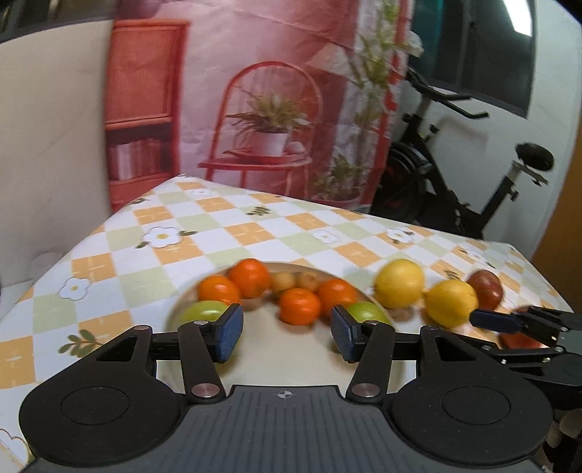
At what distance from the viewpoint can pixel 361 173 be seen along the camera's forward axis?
123.4cm

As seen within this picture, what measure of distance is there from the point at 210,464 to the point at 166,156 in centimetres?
77.4

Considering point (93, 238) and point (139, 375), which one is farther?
point (93, 238)

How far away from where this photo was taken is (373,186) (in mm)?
1335

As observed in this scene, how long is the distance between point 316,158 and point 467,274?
2.570ft

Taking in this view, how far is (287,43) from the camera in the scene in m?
0.693

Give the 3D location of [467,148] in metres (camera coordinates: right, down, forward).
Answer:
(1.013, -0.546, 1.201)

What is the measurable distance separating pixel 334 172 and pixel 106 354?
1150mm

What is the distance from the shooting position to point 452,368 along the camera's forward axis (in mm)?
61

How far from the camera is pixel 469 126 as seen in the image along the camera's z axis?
1.157 metres

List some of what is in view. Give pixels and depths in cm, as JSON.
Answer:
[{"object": "exercise bike", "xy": [498, 199], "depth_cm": 92.4}, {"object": "beige bowl", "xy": [276, 364], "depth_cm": 20.2}]

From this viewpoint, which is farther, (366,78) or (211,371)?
(366,78)

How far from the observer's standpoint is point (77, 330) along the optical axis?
0.605 feet

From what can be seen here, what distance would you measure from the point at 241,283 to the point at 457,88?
1.776 meters

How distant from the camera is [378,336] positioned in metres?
0.092

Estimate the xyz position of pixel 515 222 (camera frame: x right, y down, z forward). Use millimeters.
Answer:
(1230, -129, 1068)

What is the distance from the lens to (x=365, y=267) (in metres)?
0.352

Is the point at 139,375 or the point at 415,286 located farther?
the point at 415,286
